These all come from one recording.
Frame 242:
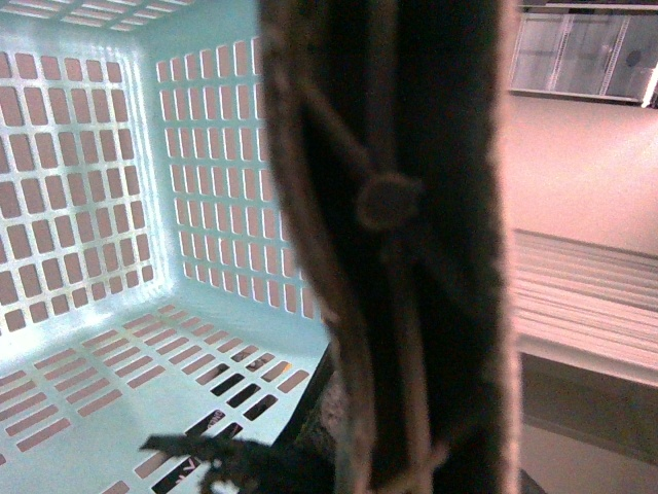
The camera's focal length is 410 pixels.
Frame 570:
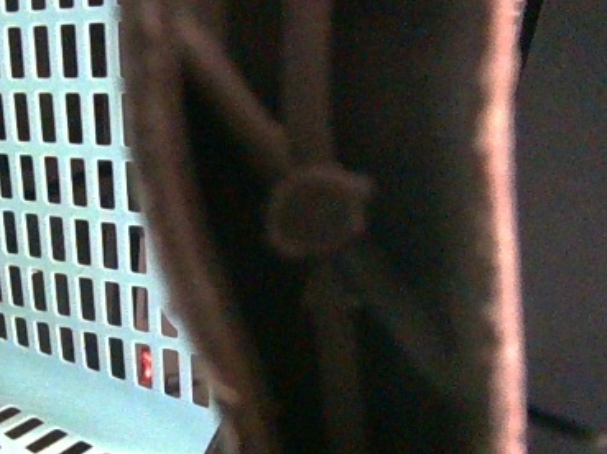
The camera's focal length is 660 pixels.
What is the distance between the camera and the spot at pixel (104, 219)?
~0.278 m.
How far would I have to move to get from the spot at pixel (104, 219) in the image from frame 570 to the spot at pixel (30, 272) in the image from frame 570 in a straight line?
~0.053 m.
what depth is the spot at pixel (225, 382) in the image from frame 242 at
~0.259 m.
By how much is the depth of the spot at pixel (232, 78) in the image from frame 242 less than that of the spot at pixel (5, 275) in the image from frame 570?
0.041 m.
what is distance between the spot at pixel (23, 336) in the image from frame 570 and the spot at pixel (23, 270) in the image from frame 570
~0.035 m.
